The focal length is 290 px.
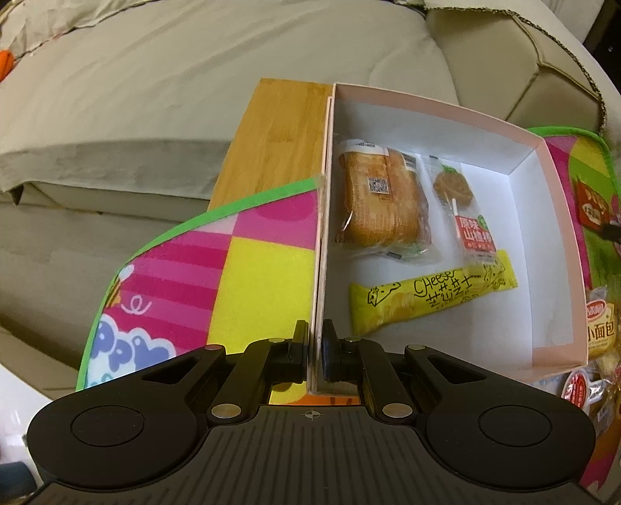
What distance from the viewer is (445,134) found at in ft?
0.733

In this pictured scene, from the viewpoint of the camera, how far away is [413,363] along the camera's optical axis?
0.087 m

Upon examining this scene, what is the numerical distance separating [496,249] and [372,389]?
0.207 m

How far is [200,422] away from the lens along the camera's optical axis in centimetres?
5.5

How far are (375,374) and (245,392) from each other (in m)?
0.038

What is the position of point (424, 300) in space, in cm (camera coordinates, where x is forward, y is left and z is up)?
(19.3, -7.9, -2.8)

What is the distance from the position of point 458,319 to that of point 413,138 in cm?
16.0

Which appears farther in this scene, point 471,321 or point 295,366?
point 471,321

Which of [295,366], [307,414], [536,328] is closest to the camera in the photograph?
[307,414]

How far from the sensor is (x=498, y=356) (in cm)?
18.4

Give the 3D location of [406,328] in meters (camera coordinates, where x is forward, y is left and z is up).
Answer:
(0.190, -0.065, -0.047)

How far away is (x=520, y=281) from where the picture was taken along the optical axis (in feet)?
0.676

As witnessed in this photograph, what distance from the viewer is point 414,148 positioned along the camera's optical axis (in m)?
0.241

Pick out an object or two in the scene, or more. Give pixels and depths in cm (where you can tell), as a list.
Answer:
- pink box (560, 213)
- colourful mat (241, 264)
- yellow cheese bar (433, 299): 19.4 cm

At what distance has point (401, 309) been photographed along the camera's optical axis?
189 millimetres

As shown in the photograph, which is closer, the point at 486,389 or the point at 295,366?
the point at 486,389

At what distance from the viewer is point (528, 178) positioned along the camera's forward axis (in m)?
0.215

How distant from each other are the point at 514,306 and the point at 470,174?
0.429 ft
